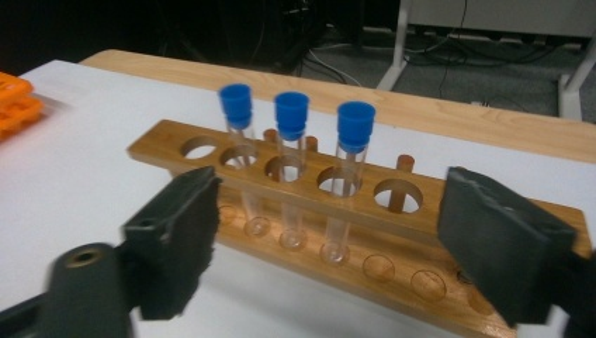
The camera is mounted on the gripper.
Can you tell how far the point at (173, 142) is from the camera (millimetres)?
192 mm from the camera.
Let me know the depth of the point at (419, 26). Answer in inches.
Around 73.7 in.
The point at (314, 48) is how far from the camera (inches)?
Roughly 77.0 in.
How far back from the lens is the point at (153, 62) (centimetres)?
54.1 cm, roughly.
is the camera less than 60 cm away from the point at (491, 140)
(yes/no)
Yes
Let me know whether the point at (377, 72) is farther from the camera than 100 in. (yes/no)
No
